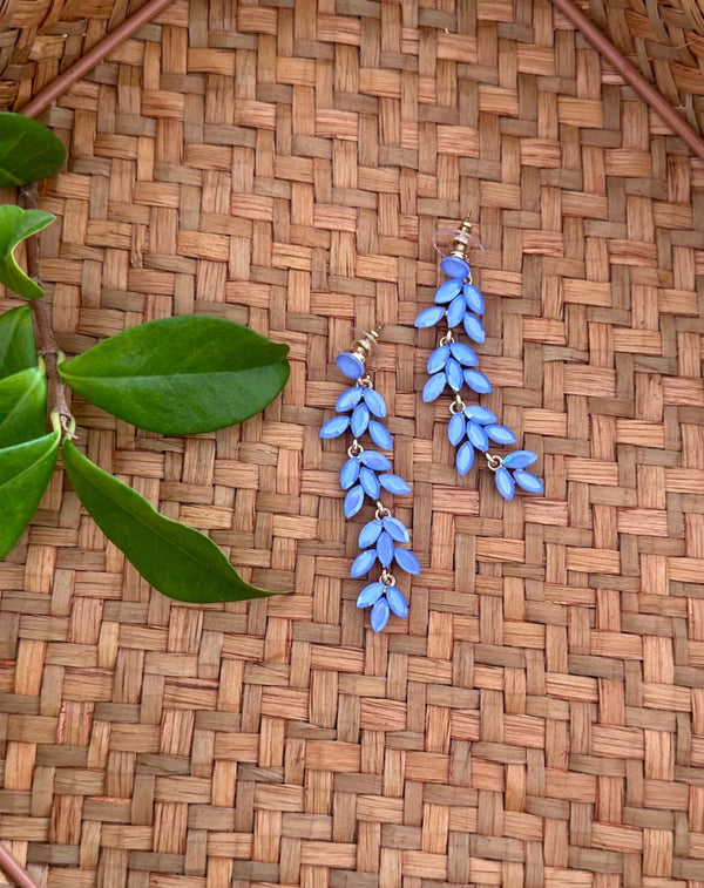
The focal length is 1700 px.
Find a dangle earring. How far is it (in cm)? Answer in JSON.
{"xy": [372, 485], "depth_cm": 41.0}
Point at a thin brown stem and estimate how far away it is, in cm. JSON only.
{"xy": [46, 326], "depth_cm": 40.3}
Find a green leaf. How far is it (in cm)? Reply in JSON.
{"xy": [182, 374], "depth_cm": 39.5}
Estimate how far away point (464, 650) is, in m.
0.414
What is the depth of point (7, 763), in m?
0.402
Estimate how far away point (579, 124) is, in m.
0.432
